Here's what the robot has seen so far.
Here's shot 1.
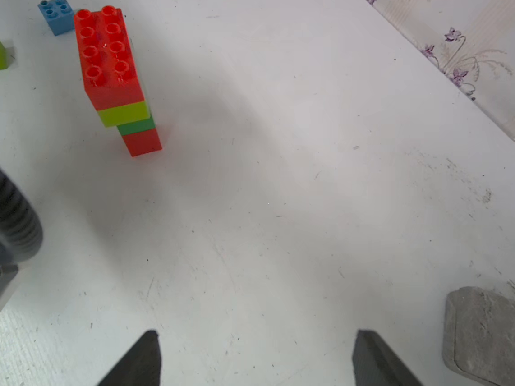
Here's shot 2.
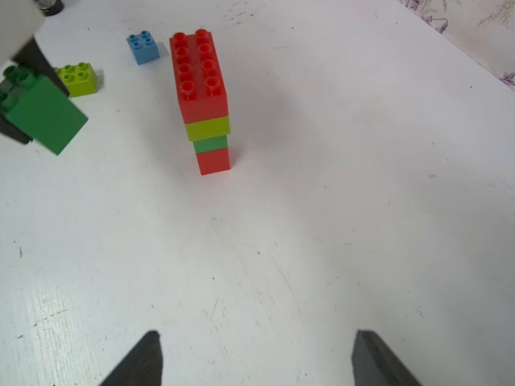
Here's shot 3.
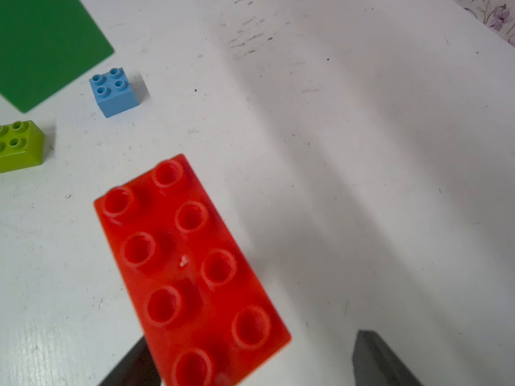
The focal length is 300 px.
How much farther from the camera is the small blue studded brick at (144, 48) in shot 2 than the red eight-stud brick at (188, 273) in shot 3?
317 mm
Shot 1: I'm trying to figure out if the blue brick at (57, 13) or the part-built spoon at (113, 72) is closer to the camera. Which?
The part-built spoon
